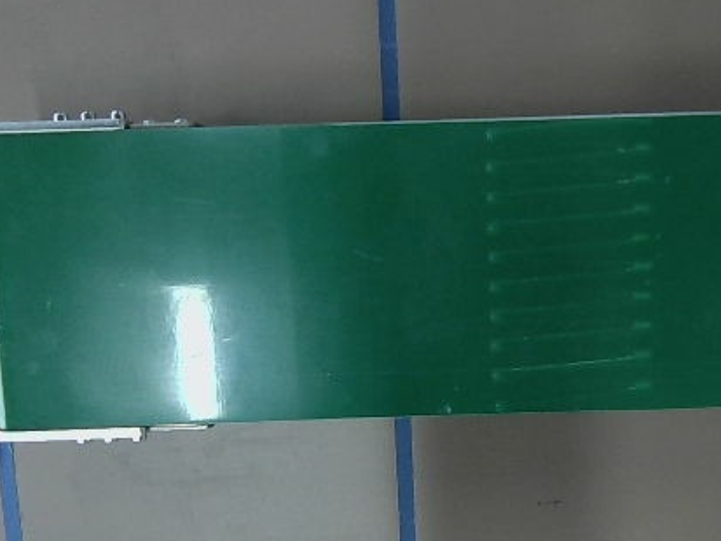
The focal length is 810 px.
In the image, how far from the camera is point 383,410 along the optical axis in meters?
0.415

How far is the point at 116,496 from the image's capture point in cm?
49.3

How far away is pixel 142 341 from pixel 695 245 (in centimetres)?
28.7

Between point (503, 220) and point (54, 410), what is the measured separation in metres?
0.250

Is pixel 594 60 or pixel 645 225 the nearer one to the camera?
pixel 645 225

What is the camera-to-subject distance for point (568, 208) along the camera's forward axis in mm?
406

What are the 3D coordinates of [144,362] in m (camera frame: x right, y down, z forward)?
(-0.111, 0.047, 0.417)

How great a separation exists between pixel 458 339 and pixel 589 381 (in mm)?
71

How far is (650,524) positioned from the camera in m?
0.483

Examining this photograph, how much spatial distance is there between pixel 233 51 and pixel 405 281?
0.175 m

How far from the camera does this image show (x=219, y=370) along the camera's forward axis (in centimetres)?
41.6

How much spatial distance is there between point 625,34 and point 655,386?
0.203 metres

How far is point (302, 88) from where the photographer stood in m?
0.474

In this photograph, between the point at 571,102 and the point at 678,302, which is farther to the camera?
the point at 571,102

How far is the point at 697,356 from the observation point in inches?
16.10

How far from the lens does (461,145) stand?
40.6cm

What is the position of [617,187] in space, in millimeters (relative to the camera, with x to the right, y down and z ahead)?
(129, -42, 405)

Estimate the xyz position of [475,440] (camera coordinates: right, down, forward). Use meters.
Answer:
(0.070, 0.103, 0.483)

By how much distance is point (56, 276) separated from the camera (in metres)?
0.415

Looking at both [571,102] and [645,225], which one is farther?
[571,102]

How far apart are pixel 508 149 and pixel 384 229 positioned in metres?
0.074
